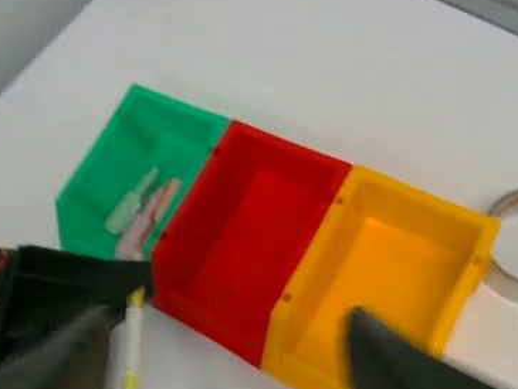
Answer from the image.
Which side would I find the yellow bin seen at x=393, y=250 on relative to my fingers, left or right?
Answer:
Pretty sure it's right.
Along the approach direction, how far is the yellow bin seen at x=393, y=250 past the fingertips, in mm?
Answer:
Approx. 230 mm.
